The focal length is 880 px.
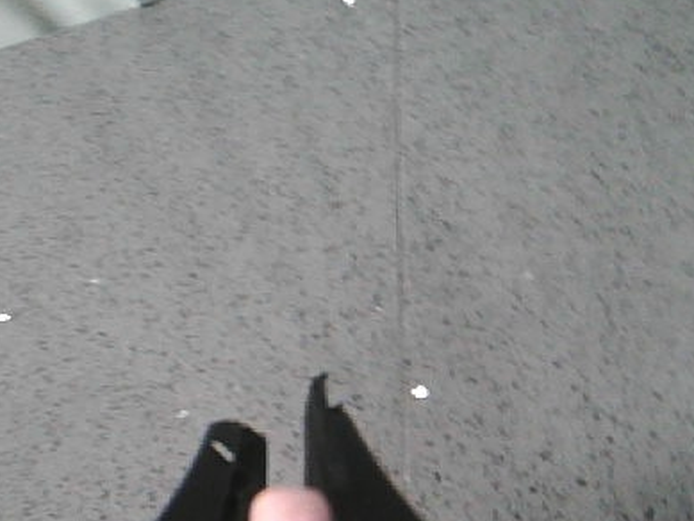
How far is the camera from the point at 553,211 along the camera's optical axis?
14.13 inches

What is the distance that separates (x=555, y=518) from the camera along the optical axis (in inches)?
11.63

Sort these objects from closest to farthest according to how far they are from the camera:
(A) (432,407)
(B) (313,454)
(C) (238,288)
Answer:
(B) (313,454)
(A) (432,407)
(C) (238,288)

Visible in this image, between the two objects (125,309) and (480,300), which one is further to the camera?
(125,309)

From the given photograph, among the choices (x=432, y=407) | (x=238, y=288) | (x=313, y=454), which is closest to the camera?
(x=313, y=454)

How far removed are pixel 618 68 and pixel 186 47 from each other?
23.7 cm

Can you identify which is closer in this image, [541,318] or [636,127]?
[541,318]

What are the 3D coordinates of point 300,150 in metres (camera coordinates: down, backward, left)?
(-0.053, -0.423, 0.022)

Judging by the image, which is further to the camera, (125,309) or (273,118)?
(273,118)

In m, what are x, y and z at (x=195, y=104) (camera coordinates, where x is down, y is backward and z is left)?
(-0.084, -0.468, 0.082)

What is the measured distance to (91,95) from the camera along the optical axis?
1.650 ft

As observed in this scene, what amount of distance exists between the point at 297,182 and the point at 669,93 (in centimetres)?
16.2

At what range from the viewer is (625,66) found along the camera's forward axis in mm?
386

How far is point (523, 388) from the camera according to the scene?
32.3 cm

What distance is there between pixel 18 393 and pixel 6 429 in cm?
1.7

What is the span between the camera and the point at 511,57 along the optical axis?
0.410m

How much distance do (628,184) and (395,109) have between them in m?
0.115

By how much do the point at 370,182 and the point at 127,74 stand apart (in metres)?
0.187

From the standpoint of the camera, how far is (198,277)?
0.402m

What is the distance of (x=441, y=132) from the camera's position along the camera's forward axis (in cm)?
40.1

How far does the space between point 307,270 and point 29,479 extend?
150 mm

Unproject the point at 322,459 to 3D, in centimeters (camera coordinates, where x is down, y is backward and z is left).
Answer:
(2.3, -10.0, 0.3)

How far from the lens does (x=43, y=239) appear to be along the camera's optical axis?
45.1 cm
